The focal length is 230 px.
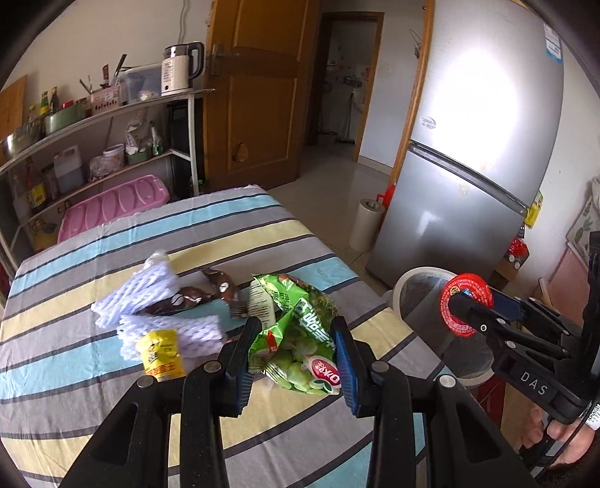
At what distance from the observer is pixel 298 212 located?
4.610 feet

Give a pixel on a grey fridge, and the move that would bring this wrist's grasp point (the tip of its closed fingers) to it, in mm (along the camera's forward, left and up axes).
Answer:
(469, 169), offset (405, -544, 329)

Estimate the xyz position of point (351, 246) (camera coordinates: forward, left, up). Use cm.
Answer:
(120.2, -28.6, 8.8)

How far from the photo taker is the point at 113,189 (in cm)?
81.6

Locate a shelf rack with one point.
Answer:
[94,150]

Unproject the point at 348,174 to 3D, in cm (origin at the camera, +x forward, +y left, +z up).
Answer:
(210.2, -50.1, 86.2)

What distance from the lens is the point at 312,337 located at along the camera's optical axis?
0.114 meters

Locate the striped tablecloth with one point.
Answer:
(94,413)

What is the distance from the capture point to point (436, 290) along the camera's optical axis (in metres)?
0.406

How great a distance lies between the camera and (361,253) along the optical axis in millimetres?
1167

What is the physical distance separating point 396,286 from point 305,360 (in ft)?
0.940

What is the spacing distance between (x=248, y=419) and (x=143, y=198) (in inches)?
36.83

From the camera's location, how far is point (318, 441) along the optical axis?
0.146 meters

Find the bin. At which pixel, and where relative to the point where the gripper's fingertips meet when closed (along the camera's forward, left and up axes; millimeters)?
[420, 297], offset (291, -252, -36)

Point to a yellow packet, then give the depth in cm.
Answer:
(163, 353), 15.4 cm

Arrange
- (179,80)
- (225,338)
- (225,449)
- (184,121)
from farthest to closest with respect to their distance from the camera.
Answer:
(184,121), (179,80), (225,338), (225,449)

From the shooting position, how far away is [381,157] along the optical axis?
90.47 inches

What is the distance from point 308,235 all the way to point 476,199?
614mm

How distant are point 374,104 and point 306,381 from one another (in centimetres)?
272.7

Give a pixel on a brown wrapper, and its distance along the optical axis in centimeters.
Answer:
(225, 291), 23.4 centimeters

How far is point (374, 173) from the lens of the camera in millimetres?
2265

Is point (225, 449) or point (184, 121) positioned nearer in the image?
point (225, 449)

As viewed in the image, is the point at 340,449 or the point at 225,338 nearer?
the point at 340,449
